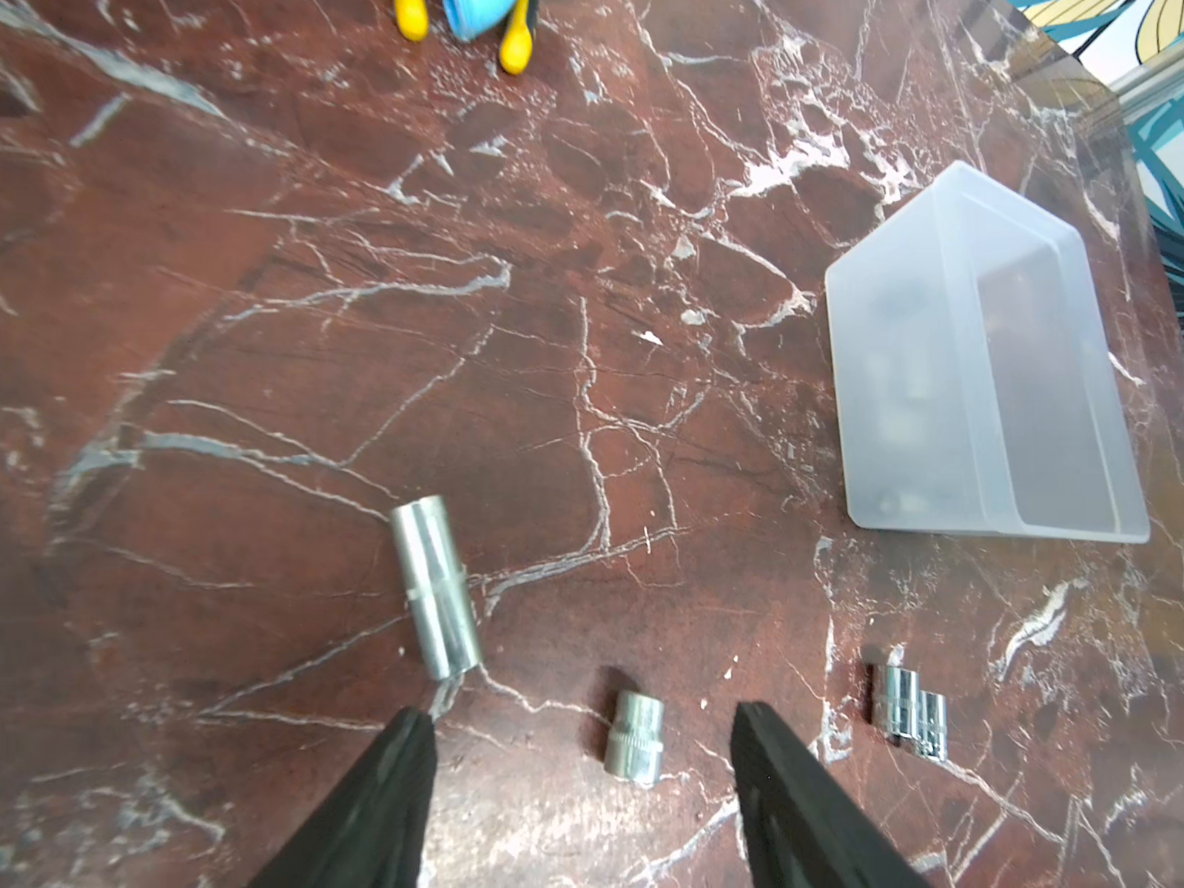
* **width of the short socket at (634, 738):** 0.018 meters
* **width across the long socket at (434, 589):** 0.017 meters
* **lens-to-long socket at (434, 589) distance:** 0.142 meters
